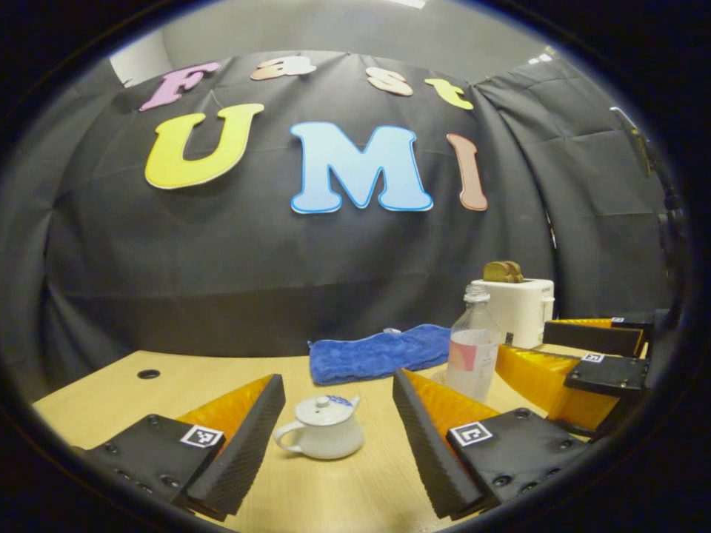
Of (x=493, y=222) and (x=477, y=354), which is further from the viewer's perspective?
(x=493, y=222)

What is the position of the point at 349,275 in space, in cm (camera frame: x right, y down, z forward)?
(-1.3, 2.3, 55.3)

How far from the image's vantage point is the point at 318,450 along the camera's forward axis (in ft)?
0.578

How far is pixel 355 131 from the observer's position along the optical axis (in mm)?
577

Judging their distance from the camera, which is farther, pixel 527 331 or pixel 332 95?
pixel 332 95

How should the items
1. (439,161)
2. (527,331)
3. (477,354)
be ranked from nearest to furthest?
(477,354) → (527,331) → (439,161)

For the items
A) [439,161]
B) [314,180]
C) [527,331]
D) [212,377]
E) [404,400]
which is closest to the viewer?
[404,400]

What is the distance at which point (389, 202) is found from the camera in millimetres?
582

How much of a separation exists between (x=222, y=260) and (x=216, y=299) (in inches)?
4.08

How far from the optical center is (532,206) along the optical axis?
75.7cm

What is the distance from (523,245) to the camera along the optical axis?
0.727m

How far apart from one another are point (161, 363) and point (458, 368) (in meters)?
0.620

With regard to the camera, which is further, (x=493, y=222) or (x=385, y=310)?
(x=493, y=222)

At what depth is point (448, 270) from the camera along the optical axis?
0.627m

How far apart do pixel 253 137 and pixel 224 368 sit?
2.171 feet

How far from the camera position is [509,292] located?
436mm

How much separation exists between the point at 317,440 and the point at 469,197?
30.31 inches

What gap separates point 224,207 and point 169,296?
280 millimetres

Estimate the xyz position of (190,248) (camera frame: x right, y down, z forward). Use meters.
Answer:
(-0.380, -0.051, 0.452)

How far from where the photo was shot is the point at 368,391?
1.149 ft

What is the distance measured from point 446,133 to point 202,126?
0.777 meters

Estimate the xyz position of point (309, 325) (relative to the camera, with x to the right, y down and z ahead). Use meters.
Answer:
(-0.107, 0.156, 0.528)

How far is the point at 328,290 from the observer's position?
539mm
